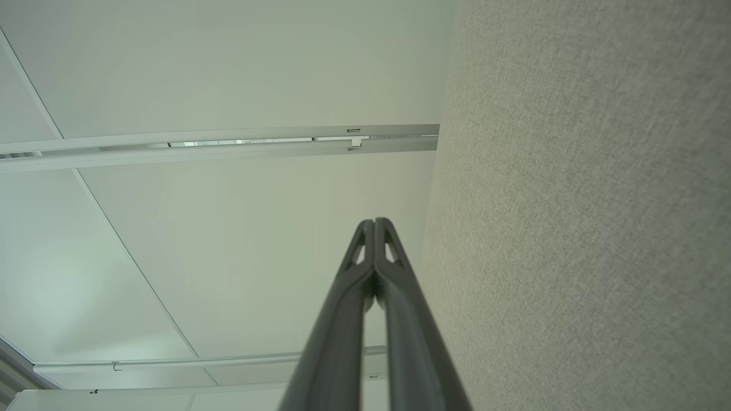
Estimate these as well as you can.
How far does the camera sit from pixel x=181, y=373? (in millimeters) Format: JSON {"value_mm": 1323}
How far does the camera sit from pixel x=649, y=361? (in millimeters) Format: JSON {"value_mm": 123}
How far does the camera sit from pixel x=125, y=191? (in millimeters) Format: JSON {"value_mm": 792}
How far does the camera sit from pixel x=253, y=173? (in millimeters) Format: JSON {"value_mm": 787}
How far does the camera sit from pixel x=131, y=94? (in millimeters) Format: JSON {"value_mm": 651}
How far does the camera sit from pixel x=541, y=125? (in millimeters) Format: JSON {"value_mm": 184}
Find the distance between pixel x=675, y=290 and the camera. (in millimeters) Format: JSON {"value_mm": 112}
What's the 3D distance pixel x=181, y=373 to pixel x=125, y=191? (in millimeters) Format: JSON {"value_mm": 1018}
